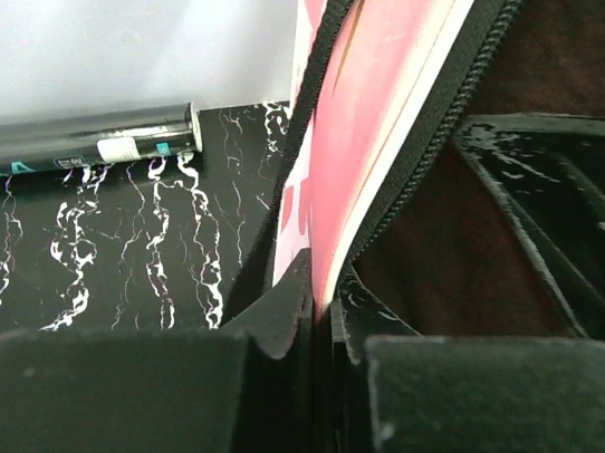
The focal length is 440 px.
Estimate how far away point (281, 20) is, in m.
0.529
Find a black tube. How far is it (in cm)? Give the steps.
Position in the image: (5, 150)
Edge pixels: (80, 116), (85, 165)
Span in the image = sqrt((85 - 80)^2 + (165 - 116)^2) = 49 px
Physical span: about 6.1 cm
Distance from the camera = focal length * physical span / span in the image = 440 * 6.1 / 49 = 54.8 cm
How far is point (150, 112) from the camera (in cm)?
55.4
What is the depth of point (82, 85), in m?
0.546
